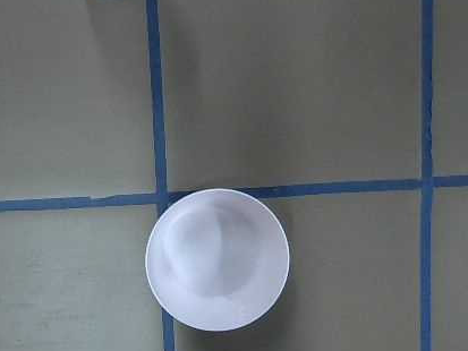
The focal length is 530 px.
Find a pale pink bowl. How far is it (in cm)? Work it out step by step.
Position in the image: (217, 258)
Endpoints: (145, 259), (289, 259)
Apparent span = 289 - 145 = 144 px
Actual span ~ 12.0 cm
Depth = focal length * actual span / apparent span = 530 * 12.0 / 144 = 44.2 cm
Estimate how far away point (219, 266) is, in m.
0.48
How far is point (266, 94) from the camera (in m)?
0.47
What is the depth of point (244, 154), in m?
0.48
